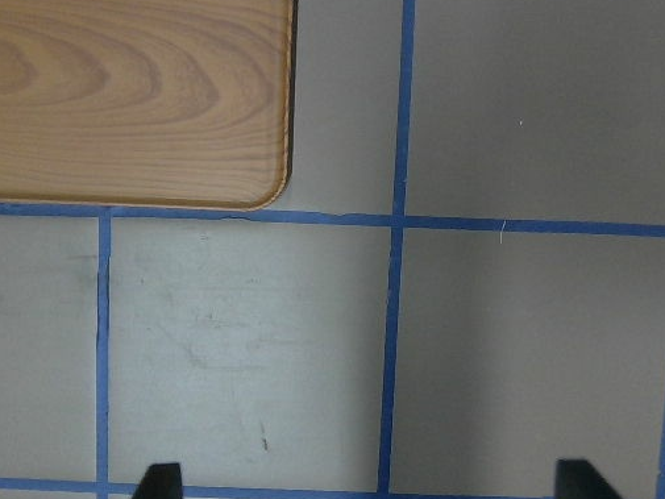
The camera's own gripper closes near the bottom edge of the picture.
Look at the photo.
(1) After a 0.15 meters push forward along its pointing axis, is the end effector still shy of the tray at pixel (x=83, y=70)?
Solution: yes
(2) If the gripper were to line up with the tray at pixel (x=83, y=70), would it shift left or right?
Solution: Left, as far as I can tell.
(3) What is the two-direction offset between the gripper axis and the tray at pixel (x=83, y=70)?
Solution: The gripper should go 0.202 meters to the left and 0.168 meters up.
